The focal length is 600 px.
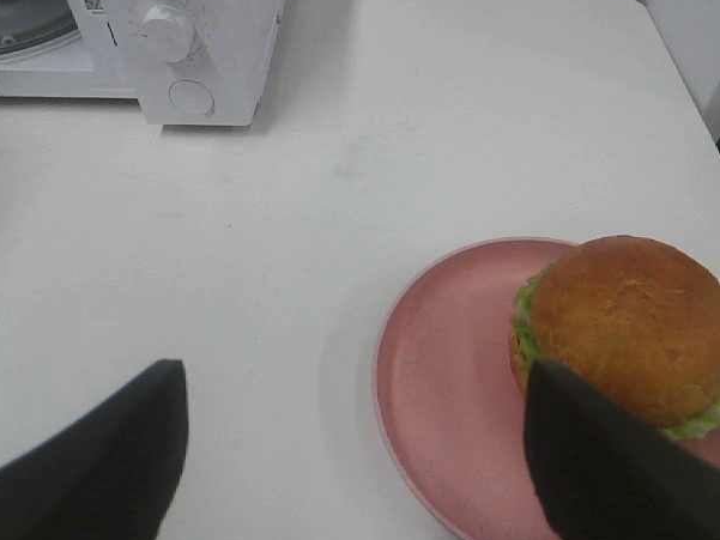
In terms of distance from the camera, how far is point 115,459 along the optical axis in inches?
3.38

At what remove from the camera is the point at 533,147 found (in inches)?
20.11

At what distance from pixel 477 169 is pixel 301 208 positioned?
0.150 metres

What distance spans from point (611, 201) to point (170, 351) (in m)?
0.347

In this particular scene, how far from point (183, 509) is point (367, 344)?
0.144 m

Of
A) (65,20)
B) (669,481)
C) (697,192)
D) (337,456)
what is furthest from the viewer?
(65,20)

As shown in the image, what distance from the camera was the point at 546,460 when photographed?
112 millimetres

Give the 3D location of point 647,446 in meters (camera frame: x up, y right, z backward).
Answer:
(-0.025, 0.041, -0.088)

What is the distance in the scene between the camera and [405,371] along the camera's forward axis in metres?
0.374

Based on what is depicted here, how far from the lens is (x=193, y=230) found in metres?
0.462

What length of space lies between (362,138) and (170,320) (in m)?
0.228

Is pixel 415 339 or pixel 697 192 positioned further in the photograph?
pixel 697 192

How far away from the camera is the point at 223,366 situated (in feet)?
1.281

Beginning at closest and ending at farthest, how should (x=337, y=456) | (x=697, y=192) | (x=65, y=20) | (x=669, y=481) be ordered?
(x=669, y=481), (x=337, y=456), (x=697, y=192), (x=65, y=20)

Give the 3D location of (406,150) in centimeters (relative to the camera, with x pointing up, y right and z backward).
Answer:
(10.4, 4.0, -51.3)

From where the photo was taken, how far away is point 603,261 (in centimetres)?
32.0

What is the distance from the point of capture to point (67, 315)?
1.371ft

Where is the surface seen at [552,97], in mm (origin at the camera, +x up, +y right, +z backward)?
(161, 179, -553)

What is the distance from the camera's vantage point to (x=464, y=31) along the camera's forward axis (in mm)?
623

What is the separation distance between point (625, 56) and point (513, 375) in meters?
0.390

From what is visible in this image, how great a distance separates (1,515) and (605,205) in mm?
469

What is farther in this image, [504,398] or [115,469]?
[504,398]

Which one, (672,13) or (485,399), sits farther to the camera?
(672,13)
